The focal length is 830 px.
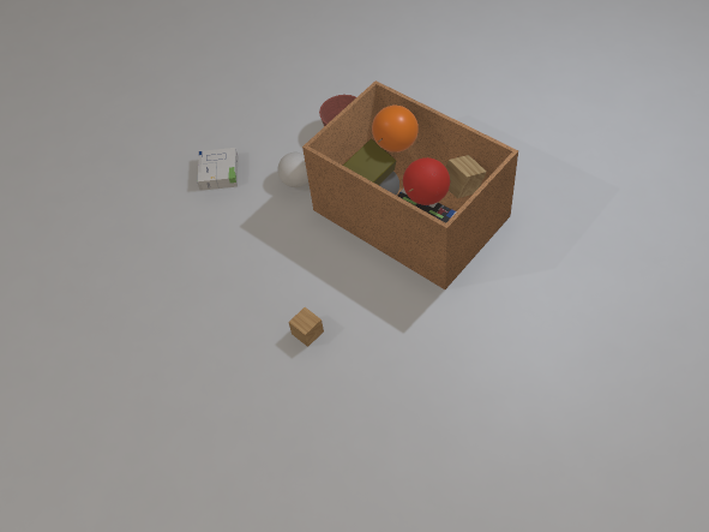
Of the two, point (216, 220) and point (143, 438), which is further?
point (216, 220)

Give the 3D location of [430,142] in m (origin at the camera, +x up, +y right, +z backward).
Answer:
(0.223, 0.136, -1.491)

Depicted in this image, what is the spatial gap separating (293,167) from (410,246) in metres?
0.29

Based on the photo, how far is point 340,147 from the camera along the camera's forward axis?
148.7cm

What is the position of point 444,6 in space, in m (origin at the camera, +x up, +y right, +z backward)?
(0.584, 0.203, -1.860)

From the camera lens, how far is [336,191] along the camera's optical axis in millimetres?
1429

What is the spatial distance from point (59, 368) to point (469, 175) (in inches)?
29.86

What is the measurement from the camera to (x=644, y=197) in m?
1.50

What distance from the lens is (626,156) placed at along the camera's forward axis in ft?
5.12

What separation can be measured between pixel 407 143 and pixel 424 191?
0.11 metres

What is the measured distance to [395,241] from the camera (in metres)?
1.41

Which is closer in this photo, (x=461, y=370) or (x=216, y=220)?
(x=461, y=370)

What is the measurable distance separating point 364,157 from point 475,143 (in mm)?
194

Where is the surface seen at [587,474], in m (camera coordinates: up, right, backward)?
(-0.303, 0.337, -1.208)

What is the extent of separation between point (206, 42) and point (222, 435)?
3.150 ft

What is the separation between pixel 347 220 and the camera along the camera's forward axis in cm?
147.6

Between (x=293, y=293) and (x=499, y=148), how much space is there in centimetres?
42.7

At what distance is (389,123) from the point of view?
4.601 feet

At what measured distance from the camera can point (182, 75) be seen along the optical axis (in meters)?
1.79

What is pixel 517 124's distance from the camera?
162.9 centimetres
